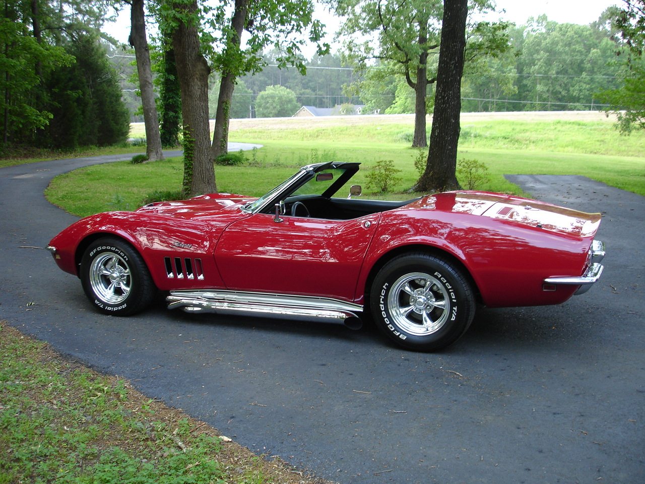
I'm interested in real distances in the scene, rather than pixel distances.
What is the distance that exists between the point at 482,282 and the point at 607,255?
13.0 ft

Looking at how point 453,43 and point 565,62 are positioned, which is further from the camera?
point 565,62

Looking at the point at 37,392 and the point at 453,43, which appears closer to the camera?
the point at 37,392

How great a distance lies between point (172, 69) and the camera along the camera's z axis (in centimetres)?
2853

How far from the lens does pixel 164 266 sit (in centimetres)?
454

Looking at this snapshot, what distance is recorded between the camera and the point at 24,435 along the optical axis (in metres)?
2.82

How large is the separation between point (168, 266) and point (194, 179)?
6.67 metres

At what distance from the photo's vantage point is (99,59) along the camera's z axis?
3122 centimetres

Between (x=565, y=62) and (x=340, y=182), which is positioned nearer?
(x=340, y=182)

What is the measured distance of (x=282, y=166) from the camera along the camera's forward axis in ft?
70.3

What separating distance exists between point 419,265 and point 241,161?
19116mm

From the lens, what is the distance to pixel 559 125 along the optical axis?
50.8 metres

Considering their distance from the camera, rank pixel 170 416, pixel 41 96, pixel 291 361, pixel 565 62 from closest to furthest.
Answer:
1. pixel 170 416
2. pixel 291 361
3. pixel 41 96
4. pixel 565 62

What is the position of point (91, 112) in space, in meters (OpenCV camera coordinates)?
(-12.57, -7.06, 30.08)

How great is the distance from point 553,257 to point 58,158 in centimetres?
2599

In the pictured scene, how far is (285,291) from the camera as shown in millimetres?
4246

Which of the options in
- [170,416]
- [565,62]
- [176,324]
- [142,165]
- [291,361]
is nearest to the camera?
[170,416]

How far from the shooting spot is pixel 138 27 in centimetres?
2152

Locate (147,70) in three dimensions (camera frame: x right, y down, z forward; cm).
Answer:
(-691, -675, 2183)

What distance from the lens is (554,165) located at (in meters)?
23.0

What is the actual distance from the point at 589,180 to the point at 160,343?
576 inches

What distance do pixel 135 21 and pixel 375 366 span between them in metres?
21.3

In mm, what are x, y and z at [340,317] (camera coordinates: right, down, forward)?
(132, 541, 3973)
